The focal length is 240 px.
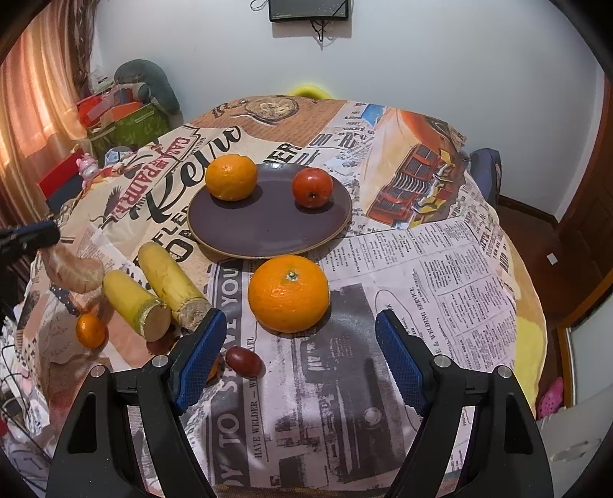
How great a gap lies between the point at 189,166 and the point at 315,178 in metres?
0.238

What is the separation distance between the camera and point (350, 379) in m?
0.157

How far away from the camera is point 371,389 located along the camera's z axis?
0.492 ft

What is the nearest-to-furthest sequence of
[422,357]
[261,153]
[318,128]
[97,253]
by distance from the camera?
[422,357]
[97,253]
[261,153]
[318,128]

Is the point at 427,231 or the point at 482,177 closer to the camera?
the point at 427,231

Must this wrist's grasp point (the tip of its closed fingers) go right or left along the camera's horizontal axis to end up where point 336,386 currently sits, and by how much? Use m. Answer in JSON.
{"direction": "right", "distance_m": 0.026}

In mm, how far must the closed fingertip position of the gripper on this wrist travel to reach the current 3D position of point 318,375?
63

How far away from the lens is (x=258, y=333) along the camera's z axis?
0.596 feet

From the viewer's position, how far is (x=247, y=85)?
1106 millimetres

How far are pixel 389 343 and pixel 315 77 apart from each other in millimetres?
1354

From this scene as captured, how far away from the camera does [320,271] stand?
18.3cm

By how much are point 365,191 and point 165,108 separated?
1.568m

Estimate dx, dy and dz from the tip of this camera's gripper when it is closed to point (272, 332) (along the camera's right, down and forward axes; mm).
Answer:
(-23, 27, 53)

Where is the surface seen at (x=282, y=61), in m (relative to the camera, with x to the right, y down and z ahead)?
(-0.090, -1.038, 0.971)

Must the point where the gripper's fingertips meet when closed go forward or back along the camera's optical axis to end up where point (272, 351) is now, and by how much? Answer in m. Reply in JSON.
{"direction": "forward", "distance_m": 0.042}

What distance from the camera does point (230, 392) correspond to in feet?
0.482

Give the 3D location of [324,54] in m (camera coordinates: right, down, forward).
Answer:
(0.129, -1.034, 0.904)

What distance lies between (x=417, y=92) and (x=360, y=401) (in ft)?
4.510

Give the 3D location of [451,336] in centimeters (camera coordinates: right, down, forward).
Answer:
(13.4, 7.3, 16.8)

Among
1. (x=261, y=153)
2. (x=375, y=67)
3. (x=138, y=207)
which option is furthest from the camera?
(x=375, y=67)

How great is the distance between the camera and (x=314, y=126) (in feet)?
1.510

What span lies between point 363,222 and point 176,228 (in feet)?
0.745

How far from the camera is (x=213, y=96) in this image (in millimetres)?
1176

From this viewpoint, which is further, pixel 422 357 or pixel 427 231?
pixel 427 231

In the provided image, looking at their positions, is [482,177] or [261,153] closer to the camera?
[261,153]

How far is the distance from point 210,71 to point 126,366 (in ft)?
5.080

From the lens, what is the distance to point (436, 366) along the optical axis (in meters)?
0.066
